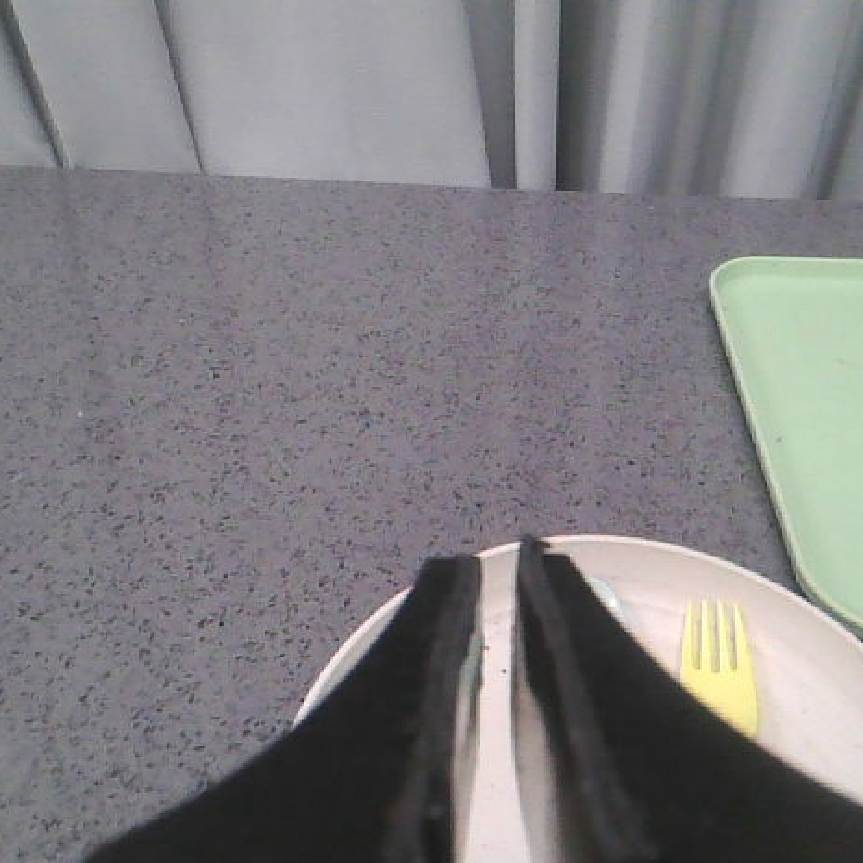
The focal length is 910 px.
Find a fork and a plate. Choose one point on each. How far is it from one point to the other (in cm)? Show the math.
Fork: pixel (715, 647), depth ≈ 31.0 cm
Plate: pixel (843, 717), depth ≈ 29.2 cm
Difference across the image ≈ 4.0 cm
Depth difference = 31.0 - 29.2 = 1.8 cm
Total distance = √(difference across the image² + depth difference²) = √(4.0² + 1.8²) = 4.4 cm
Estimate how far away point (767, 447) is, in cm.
38.6
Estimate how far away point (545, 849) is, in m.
0.09
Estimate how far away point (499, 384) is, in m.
0.44
